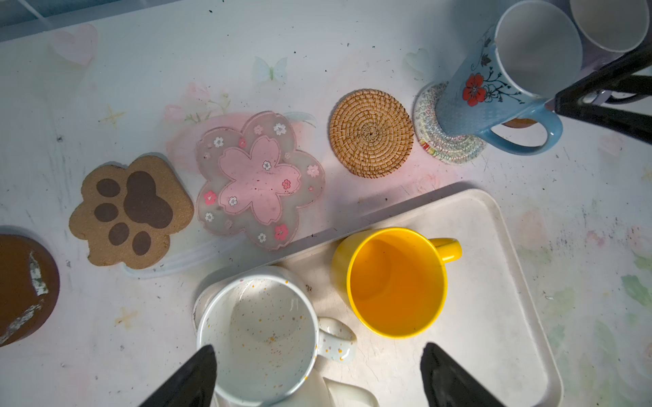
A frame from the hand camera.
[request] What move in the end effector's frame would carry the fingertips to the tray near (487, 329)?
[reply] right 8.2 in, down 6.1 in, forward 5.1 in
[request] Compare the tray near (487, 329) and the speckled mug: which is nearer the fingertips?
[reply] speckled mug
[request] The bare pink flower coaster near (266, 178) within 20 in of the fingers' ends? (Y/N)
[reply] Y
